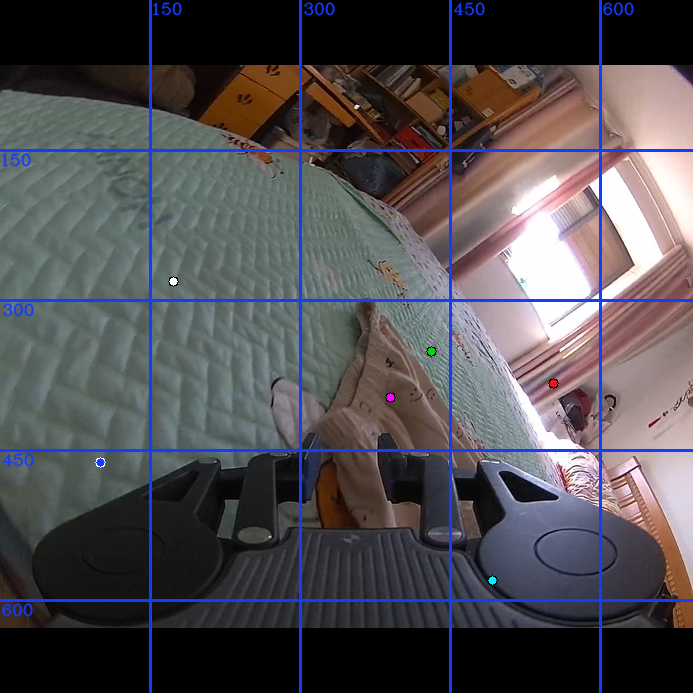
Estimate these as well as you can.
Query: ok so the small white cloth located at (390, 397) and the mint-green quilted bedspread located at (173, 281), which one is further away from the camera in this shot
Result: the small white cloth
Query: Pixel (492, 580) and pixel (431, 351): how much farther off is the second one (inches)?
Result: 18.7 inches
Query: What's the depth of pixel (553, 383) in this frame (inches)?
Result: 86.9 inches
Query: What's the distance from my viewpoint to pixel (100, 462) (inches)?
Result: 3.7 inches
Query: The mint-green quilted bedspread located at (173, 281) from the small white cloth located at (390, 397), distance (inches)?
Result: 7.0 inches
